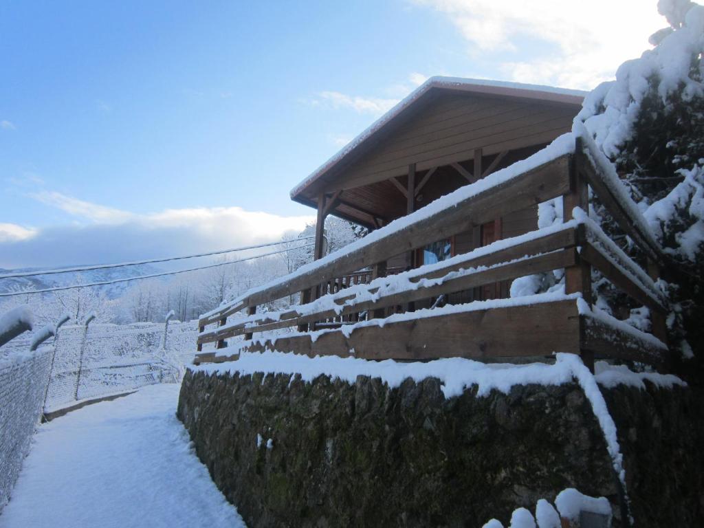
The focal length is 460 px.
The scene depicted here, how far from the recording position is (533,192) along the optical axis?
2277mm

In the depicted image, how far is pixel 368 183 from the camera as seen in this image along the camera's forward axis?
34.0 feet

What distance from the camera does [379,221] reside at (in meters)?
13.4

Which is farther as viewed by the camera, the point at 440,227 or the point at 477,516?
the point at 440,227

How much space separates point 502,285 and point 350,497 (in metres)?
5.00

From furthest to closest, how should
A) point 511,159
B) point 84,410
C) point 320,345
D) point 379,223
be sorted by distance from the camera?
1. point 379,223
2. point 84,410
3. point 511,159
4. point 320,345

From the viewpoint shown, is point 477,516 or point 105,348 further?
point 105,348

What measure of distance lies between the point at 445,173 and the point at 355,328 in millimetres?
7869

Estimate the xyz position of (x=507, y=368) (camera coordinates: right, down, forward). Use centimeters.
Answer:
(74, 50, 219)

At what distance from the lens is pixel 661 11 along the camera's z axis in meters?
4.73

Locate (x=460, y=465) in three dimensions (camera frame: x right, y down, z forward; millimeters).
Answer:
(525, 969, 2213)

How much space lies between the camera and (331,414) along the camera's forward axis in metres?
3.46

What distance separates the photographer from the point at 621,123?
415 centimetres

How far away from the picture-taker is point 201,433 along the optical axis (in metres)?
7.15

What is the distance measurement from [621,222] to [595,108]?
224 centimetres

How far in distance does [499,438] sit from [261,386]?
3.43 m

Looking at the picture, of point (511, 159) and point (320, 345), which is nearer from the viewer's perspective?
point (320, 345)

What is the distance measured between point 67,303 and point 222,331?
1477 inches

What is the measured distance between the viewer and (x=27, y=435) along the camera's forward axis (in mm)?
7066

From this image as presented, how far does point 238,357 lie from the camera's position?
670cm

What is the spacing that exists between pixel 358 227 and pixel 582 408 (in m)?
20.7

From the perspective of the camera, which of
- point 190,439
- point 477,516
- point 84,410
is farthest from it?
point 84,410

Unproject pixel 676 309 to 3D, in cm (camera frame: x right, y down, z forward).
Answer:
(257, 36, 365)
